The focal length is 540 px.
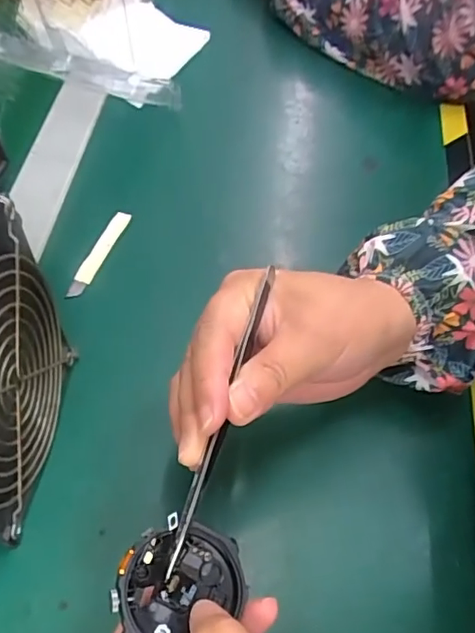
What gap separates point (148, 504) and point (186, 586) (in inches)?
3.44

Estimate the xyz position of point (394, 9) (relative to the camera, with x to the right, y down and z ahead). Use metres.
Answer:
(0.130, -0.250, 0.511)

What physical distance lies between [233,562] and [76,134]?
1.269 feet

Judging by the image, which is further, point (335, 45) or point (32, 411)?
point (335, 45)

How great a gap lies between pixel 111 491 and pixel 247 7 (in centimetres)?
54.5

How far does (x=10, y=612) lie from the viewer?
0.23m

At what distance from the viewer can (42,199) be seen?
0.41 meters

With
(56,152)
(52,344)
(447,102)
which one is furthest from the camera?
(447,102)

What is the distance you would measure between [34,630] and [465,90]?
51.8 cm

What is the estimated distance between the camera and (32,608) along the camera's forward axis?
0.766 feet

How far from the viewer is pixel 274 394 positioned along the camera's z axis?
21.7 cm

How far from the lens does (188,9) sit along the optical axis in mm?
614

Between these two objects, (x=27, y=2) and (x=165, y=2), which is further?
(x=165, y=2)

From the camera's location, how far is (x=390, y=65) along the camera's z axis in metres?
0.53

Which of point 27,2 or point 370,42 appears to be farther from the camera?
point 370,42

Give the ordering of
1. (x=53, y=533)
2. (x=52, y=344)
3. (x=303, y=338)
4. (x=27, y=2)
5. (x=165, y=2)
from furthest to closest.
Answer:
1. (x=165, y=2)
2. (x=27, y=2)
3. (x=52, y=344)
4. (x=53, y=533)
5. (x=303, y=338)

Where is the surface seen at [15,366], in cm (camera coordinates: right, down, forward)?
(-10.1, 2.4, 24.4)

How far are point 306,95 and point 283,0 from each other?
0.12 meters

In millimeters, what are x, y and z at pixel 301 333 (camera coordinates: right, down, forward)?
(27, 9, 230)

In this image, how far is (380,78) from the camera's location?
54.7 centimetres

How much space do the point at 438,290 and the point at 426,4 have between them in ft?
1.06

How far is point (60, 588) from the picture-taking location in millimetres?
239

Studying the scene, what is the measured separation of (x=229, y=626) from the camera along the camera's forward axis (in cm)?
16.5
